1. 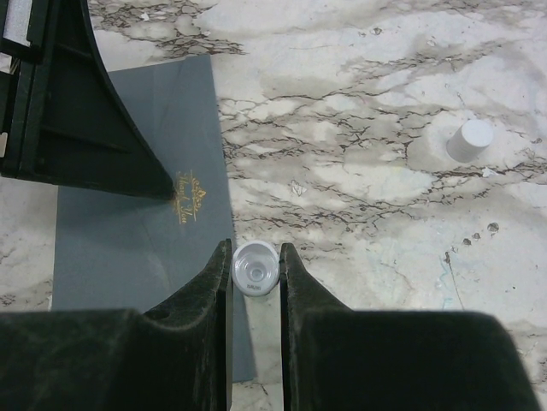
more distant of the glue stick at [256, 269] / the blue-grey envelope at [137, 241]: the blue-grey envelope
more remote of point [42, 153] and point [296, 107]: point [296, 107]
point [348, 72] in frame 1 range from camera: 24.5cm
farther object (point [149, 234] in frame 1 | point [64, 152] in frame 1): point [149, 234] in frame 1
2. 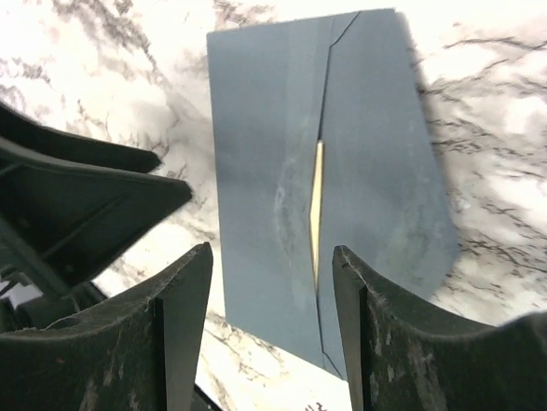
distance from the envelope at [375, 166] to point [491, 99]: 6.1cm
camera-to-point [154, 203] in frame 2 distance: 20.0cm
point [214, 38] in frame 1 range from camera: 25.9cm
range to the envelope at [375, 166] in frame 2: 19.1cm
